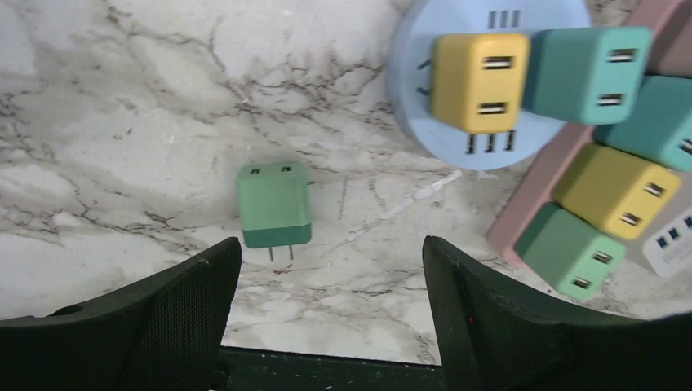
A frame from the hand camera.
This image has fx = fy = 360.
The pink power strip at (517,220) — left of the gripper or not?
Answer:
no
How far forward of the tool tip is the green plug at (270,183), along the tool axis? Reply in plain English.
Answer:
5.3 cm in the pointing direction.
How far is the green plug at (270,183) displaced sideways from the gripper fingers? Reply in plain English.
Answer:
Best guess: 3.7 cm to the left.
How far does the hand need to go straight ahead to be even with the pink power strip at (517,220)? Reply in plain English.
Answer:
Roughly 5.8 cm ahead of the tips.
